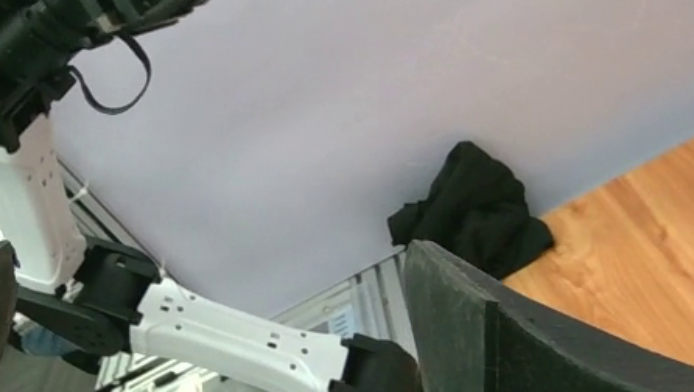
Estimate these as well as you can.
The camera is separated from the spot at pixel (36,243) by 52.2 centimetres.
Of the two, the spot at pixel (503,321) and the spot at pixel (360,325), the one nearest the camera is the spot at pixel (503,321).
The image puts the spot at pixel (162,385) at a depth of 97.6 centimetres.
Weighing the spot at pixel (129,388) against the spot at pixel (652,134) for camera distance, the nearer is the spot at pixel (652,134).
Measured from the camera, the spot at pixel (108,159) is 81.8 centimetres away.
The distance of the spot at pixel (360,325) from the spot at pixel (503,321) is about 77.8 centimetres.
